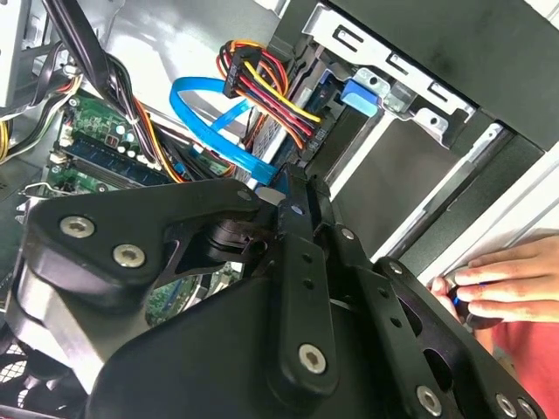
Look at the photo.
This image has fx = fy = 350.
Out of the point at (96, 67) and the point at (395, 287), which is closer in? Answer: point at (395, 287)
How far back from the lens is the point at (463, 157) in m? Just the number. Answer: 0.163
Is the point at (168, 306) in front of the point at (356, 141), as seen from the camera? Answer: Nope
